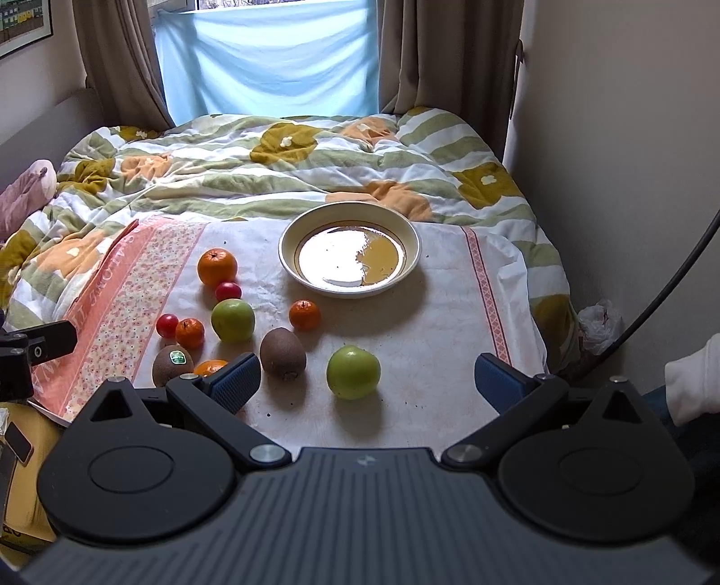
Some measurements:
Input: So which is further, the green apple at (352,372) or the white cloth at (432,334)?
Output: The white cloth is farther.
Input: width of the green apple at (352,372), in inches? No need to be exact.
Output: Maybe 2 inches.
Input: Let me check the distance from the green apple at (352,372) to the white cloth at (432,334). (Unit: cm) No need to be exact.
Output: They're about 13 centimeters apart.
